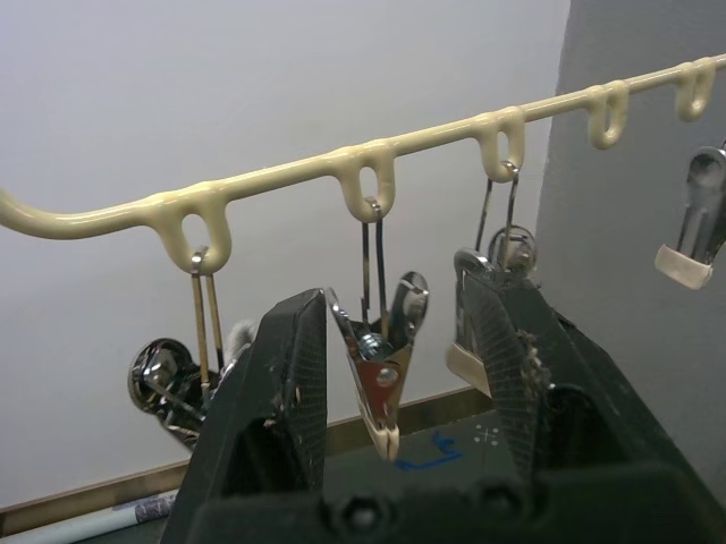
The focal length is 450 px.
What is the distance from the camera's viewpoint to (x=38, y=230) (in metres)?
0.091

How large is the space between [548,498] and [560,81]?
2.897ft

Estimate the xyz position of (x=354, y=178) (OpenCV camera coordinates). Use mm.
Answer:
(-3, -27, 133)

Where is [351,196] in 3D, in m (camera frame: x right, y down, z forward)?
(-0.004, -0.022, 0.137)

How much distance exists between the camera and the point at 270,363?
0.242 ft

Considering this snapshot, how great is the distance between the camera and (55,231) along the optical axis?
8.2 centimetres

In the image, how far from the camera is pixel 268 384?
0.228ft

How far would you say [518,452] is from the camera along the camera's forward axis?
0.074m

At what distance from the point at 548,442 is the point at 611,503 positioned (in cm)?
1.8

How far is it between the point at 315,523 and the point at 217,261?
57 mm

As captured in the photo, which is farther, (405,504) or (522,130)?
(522,130)

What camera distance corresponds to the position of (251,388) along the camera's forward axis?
0.070 m

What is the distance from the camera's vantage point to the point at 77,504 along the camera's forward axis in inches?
35.44

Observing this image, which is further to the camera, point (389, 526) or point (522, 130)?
point (522, 130)

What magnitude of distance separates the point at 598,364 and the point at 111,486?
1095 mm

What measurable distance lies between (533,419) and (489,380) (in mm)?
22

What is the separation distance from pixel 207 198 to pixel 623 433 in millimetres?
82

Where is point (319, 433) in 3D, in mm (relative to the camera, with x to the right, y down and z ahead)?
(-8, 30, 82)

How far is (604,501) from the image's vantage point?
5.0cm

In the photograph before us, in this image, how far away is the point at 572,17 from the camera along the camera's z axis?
745 mm
